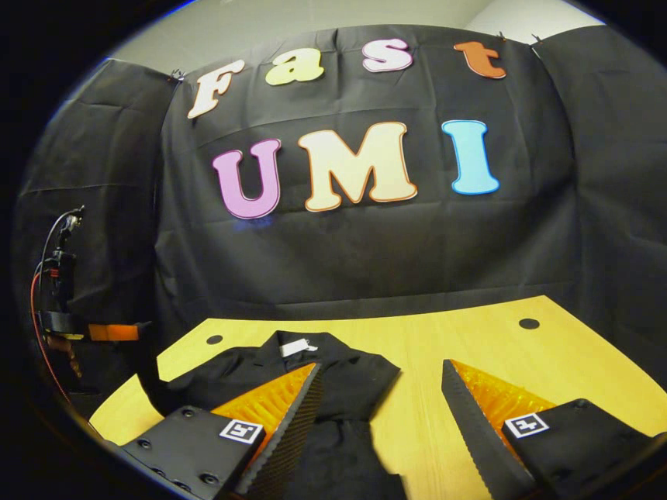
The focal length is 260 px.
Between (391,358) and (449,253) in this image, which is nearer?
(391,358)

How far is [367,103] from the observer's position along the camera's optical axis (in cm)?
73.4

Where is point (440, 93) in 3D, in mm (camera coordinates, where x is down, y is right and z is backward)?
(-627, 327, -667)

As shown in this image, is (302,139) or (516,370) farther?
(302,139)

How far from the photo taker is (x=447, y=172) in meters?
0.714

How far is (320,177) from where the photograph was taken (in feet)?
2.658

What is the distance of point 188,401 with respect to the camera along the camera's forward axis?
32.0 cm

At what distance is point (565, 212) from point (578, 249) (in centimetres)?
18.3

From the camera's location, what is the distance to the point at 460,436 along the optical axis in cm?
21.0

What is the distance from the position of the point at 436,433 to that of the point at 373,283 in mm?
630

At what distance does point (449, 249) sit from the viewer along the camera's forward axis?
76.3cm

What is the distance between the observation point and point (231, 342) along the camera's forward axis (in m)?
0.602

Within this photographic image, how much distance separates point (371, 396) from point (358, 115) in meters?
0.873

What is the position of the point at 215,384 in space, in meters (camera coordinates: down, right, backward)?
(0.277, -0.244, -0.389)

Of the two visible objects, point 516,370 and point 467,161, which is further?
point 467,161

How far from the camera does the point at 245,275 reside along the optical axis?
3.084 ft

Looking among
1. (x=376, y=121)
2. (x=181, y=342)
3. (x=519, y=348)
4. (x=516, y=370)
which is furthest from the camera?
(x=376, y=121)

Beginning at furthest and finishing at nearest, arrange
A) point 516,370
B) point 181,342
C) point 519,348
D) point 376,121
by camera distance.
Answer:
1. point 376,121
2. point 181,342
3. point 519,348
4. point 516,370

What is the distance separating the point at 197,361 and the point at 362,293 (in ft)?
1.912

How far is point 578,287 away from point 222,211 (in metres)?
1.454

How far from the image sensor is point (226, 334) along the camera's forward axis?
0.649 m

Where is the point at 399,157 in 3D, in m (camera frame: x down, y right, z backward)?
(-0.335, 0.193, -0.740)

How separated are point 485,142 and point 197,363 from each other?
43.23 inches
